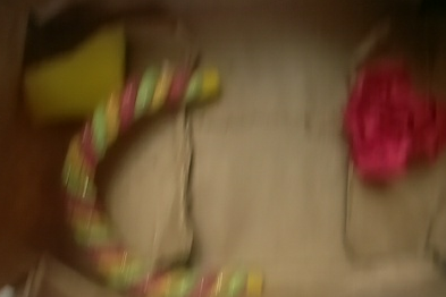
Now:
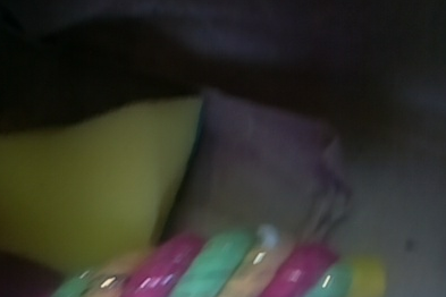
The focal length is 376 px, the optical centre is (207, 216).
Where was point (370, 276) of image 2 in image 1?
[209, 77]
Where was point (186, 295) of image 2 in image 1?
[141, 101]
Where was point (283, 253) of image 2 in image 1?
[170, 77]
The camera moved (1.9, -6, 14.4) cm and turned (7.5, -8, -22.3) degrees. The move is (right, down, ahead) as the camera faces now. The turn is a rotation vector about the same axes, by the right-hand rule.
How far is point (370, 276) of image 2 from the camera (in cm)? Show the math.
Same point in image 1: (209, 77)
Lens distortion: small
Without the rotation = (209, 77) rotated by (-7.5, 8, 22.3) degrees = (302, 148)
Parallax in y = 148 - 276 = -128 px
Pixels from centre = 148 - 216 = -68 px
Depth = (focal length · move down - pixels from centre · move ahead) / parallax = (376 · (-6) - (-68) · 14.4) / (-128) = (-2256 - (-979.2)) / (-128) = -1276.8 / (-128) = 10.0 cm
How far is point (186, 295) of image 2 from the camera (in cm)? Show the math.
Same point in image 1: (141, 101)
Lens distortion: small
Without the rotation = (141, 101) rotated by (-7.5, 8, 22.3) degrees = (231, 147)
Parallax in y = 147 - 295 = -148 px
Pixels from centre = 147 - 216 = -69 px
Depth = (focal length · move down - pixels from centre · move ahead) / parallax = (376 · (-6) - (-69) · 14.4) / (-148) = (-2256 - (-993.6)) / (-148) = -1262.4 / (-148) = 8.5 cm
